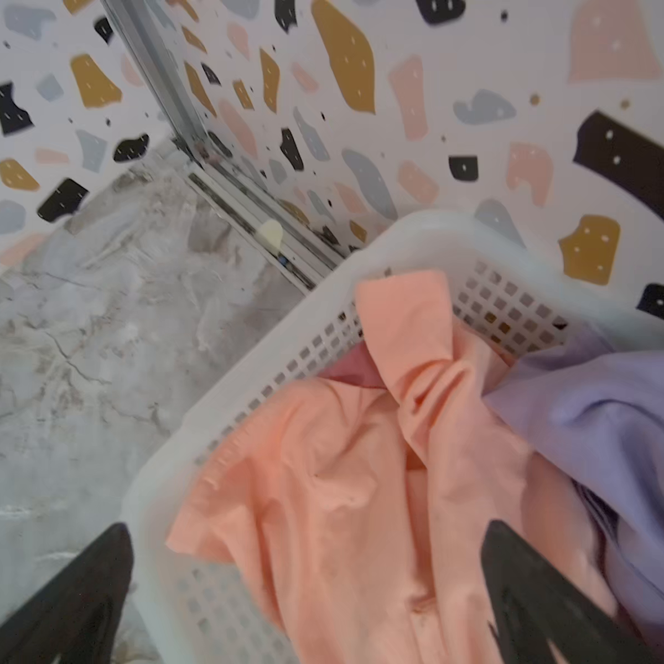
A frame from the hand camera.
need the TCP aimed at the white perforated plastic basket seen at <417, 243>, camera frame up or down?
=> Up
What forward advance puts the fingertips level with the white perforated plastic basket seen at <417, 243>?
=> 16.6 centimeters
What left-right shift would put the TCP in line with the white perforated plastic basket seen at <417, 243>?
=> 7.1 centimeters right
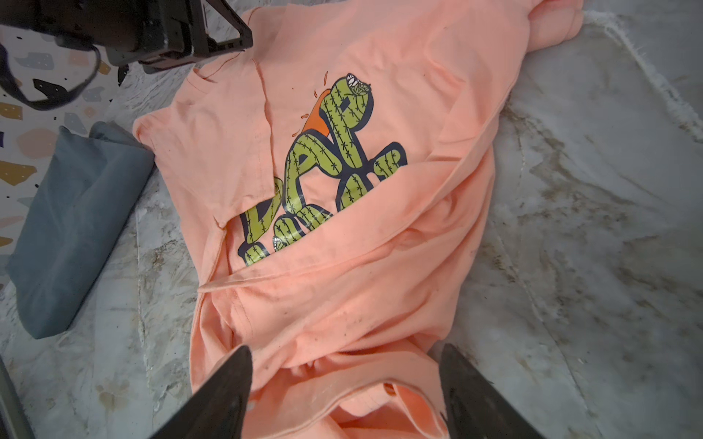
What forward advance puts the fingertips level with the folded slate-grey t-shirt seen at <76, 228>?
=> 22.4 centimeters
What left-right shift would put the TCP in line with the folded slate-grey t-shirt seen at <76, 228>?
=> 35.0 centimeters left
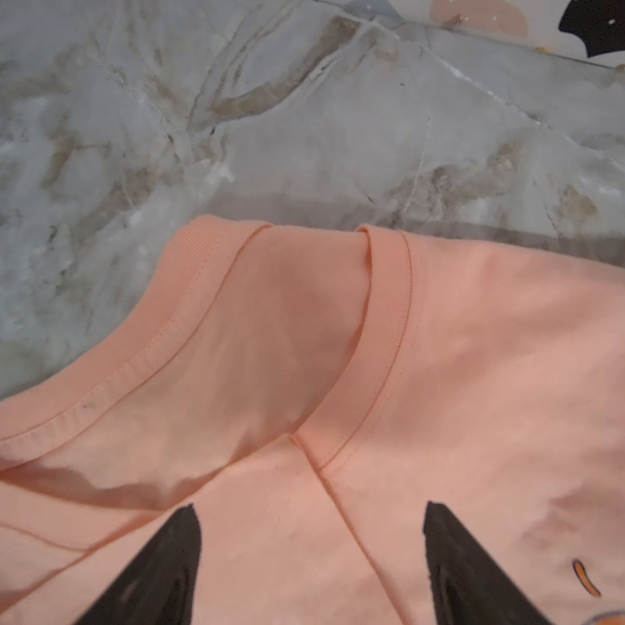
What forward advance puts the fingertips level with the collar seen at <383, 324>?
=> 6.6 centimeters
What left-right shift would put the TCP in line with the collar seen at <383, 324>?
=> 3.0 centimeters right
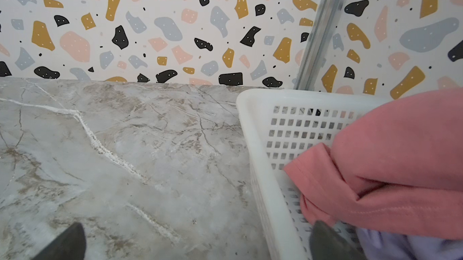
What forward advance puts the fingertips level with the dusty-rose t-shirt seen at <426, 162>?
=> 5.8 centimeters
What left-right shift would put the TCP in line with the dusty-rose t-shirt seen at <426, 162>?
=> 15.7 centimeters right
